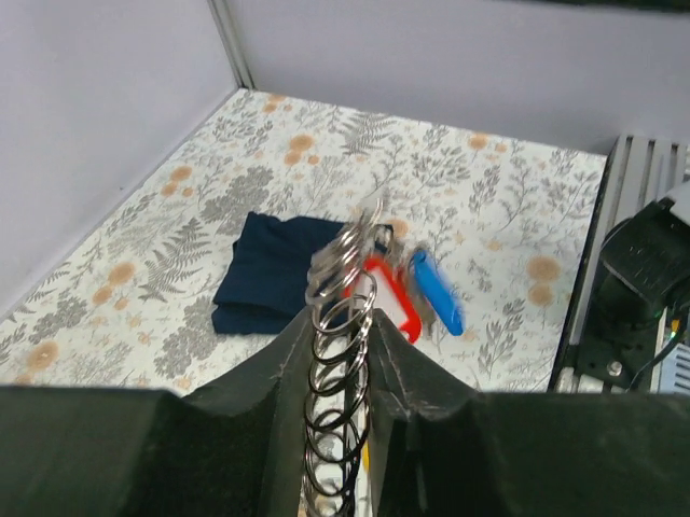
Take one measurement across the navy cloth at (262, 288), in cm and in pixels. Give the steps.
Real size ≈ 16.6 cm
Edges: (241, 333), (296, 218)
Size in the image = sqrt((296 - 241)^2 + (333 - 218)^2) = 127 px
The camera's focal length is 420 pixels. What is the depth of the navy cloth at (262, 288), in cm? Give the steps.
Distance = focal length * real size / size in the image = 420 * 16.6 / 127 = 54.9 cm
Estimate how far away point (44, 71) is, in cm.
57.7
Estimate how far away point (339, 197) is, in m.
0.65
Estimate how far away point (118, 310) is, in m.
0.58
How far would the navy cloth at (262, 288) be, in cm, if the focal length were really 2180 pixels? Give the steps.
Distance = focal length * real size / size in the image = 2180 * 16.6 / 127 = 284.9 cm
